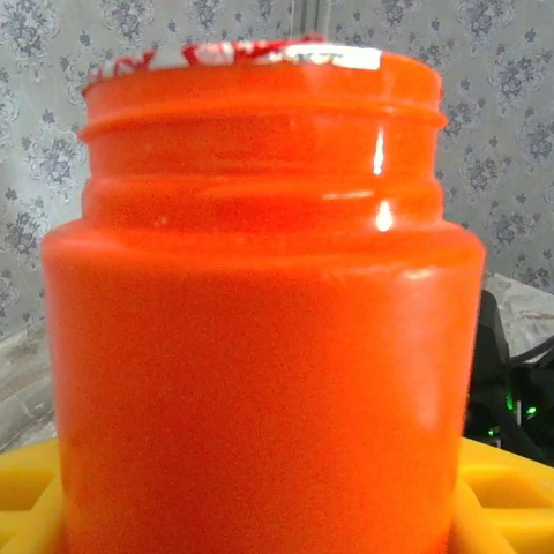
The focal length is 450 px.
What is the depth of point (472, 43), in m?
0.571
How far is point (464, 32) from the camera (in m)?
0.572
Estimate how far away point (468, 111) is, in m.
0.610
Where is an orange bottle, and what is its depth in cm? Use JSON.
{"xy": [263, 322], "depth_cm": 4.5}
